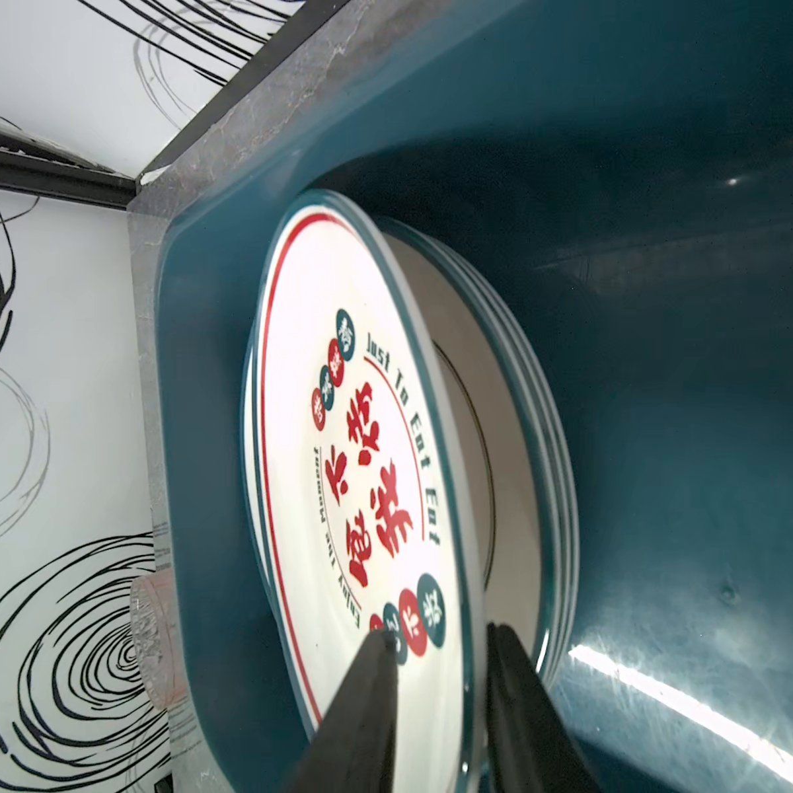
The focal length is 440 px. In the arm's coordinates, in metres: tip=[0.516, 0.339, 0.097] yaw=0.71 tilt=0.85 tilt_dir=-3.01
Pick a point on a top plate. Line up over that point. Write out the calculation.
Top plate: at (361, 466)
Spot straight below the gripper: (585, 547)
Gap right in the image ≈ -0.065 m
Gap up in the image ≈ 0.023 m
Image right, in the arm's axes = (cos(yaw), sin(yaw)) = (cos(0.71), sin(0.71)) = (0.758, 0.652)
Image up, in the arm's axes = (-sin(yaw), cos(yaw)) = (-0.652, 0.758)
Move = gap right × image right + gap up × image up = -0.065 × (0.758, 0.652) + 0.023 × (-0.652, 0.758) = (-0.064, -0.025) m
New position = tip + move = (0.516, 0.339) + (-0.064, -0.025) = (0.452, 0.314) m
Distance to move = √((-0.064)² + (-0.025)²) = 0.069 m
Lined up before the move (within 0.02 m)? 0.069 ≥ 0.02, so no
